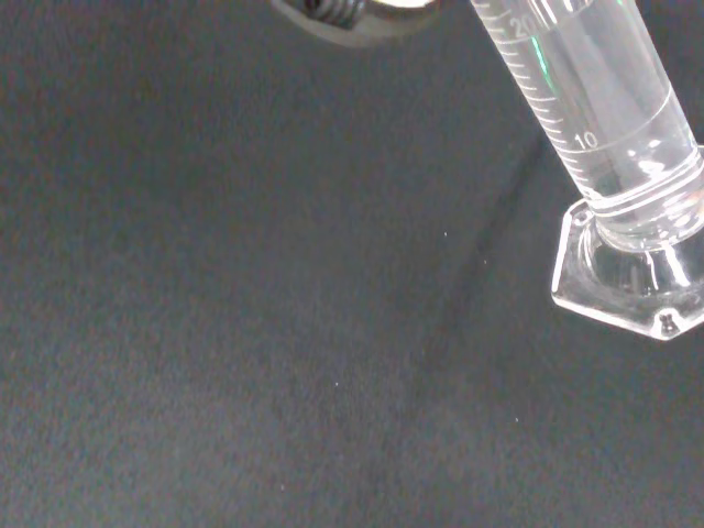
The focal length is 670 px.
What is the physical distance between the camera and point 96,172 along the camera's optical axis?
0.777 feet

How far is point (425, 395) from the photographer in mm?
256

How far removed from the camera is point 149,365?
24.2cm

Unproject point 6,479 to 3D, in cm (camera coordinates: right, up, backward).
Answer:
(-12.3, -7.5, -23.8)

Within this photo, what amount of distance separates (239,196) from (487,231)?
0.308 feet

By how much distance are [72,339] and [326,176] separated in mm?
107

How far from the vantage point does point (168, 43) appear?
9.35 inches

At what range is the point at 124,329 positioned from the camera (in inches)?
9.47

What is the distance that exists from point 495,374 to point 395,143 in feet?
0.315

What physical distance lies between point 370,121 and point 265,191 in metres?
0.046

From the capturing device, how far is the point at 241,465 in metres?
0.248

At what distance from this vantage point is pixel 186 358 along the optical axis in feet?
0.800

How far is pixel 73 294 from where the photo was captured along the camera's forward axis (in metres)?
0.238

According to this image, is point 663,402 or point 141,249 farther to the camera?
point 663,402

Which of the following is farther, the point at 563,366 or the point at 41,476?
the point at 563,366

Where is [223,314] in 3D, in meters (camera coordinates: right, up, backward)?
(-0.048, -0.018, -0.245)

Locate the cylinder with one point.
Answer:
(594, 106)

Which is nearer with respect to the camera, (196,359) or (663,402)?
(196,359)
